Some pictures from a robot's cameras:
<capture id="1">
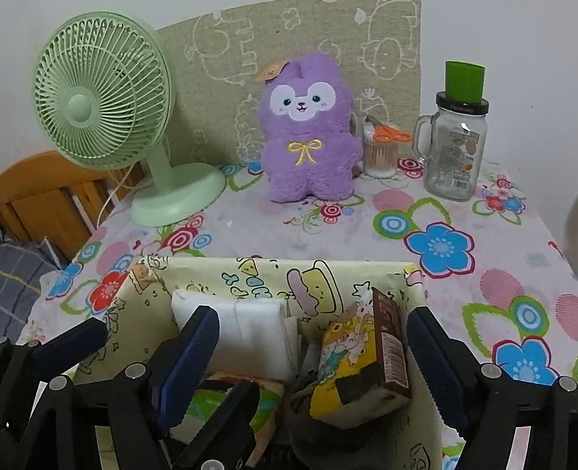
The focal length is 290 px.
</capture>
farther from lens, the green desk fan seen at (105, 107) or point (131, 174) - point (131, 174)
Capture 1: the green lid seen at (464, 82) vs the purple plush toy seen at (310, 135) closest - the green lid
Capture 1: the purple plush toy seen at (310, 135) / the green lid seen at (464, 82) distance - 212 mm
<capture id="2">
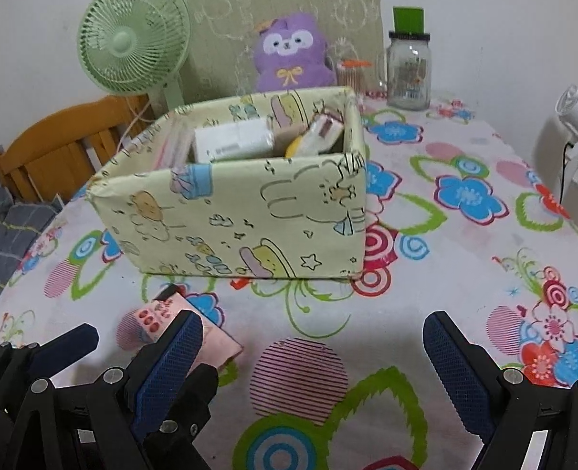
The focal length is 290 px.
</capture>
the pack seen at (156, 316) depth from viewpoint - 200 mm
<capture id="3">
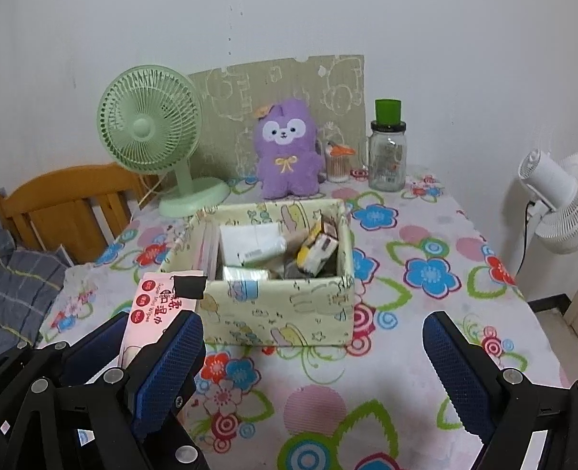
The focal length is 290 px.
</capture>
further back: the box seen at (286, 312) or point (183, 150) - point (183, 150)
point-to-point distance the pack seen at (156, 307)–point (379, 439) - 213 mm
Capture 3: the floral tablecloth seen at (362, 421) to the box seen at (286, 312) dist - 127 mm
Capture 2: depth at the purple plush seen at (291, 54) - 445 mm
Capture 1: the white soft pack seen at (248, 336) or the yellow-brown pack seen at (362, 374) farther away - the white soft pack
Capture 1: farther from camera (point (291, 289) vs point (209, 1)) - point (209, 1)
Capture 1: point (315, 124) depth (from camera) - 365 mm
